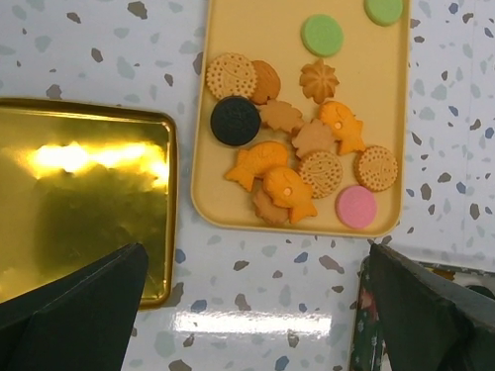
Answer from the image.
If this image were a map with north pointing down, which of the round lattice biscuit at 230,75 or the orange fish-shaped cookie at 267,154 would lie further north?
the orange fish-shaped cookie
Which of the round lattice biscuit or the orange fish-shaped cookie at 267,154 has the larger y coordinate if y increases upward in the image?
the round lattice biscuit
